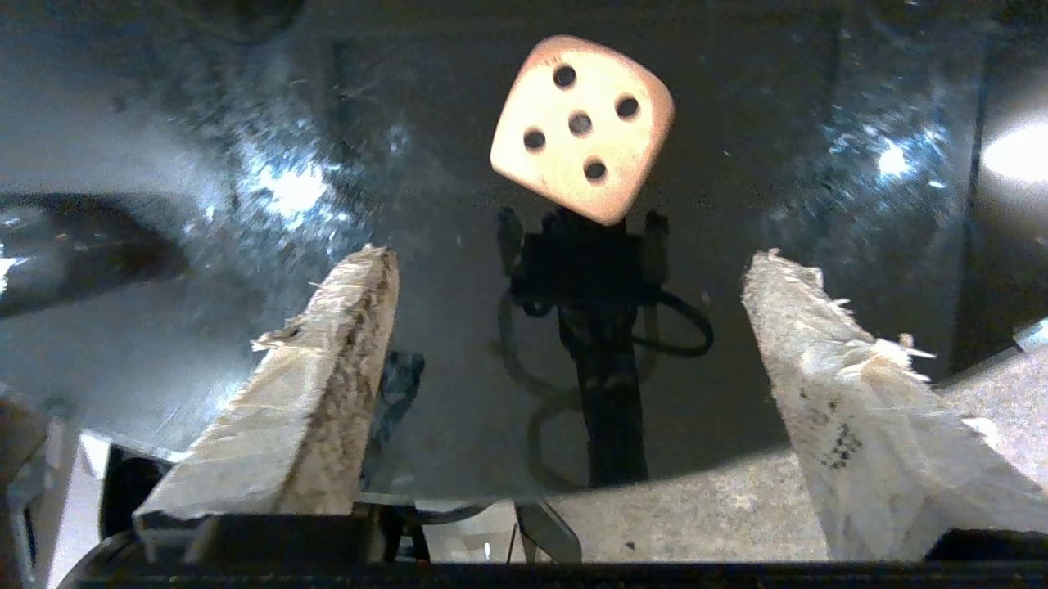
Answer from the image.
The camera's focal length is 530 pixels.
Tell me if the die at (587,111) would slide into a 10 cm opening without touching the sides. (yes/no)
yes
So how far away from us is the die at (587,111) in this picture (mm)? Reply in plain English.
The depth of the die at (587,111) is 170 mm.
